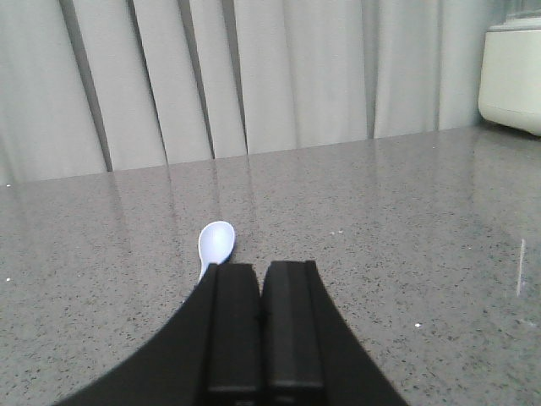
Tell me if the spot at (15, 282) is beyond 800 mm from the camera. No.
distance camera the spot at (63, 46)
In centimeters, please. 67.1 cm.
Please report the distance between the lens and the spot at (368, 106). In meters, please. 0.764 m.
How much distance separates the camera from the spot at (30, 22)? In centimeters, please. 65.6 cm.
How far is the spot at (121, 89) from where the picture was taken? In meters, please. 0.690 m.
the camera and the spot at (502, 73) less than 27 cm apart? No.
